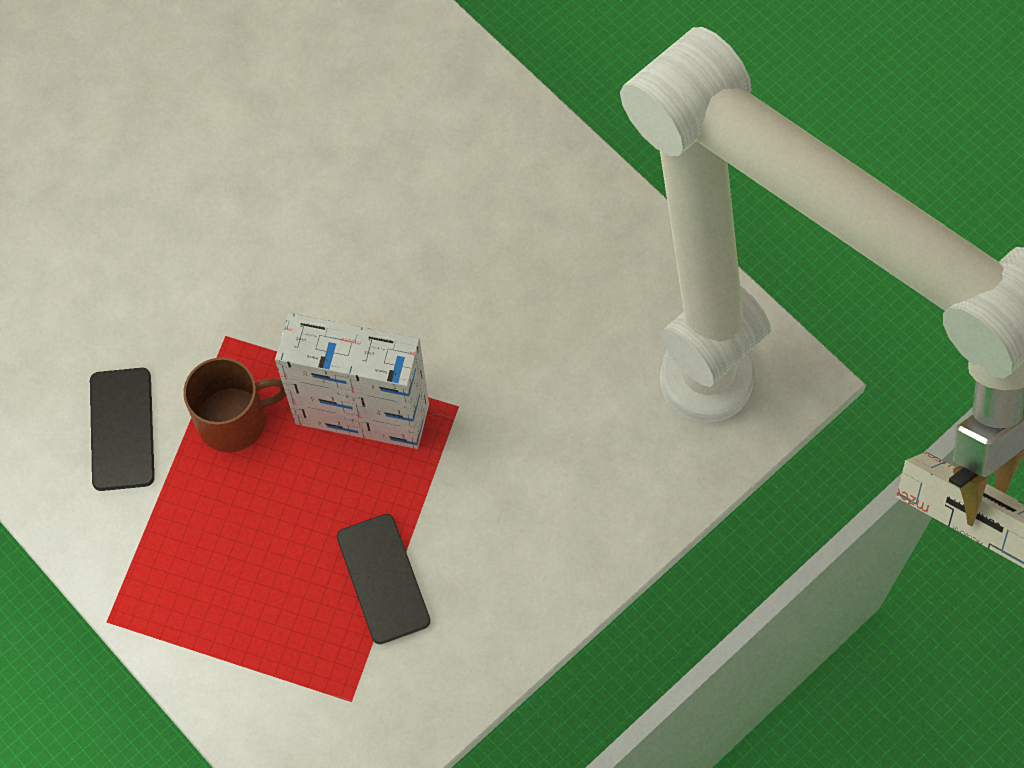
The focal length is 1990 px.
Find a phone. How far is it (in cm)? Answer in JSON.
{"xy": [121, 429], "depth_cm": 248.8}
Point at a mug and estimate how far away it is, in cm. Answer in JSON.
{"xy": [228, 403], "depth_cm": 250.2}
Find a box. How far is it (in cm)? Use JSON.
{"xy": [353, 380], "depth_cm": 230.7}
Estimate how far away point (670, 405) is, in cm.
249.4
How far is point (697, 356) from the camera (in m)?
2.327
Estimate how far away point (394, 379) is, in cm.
228.8
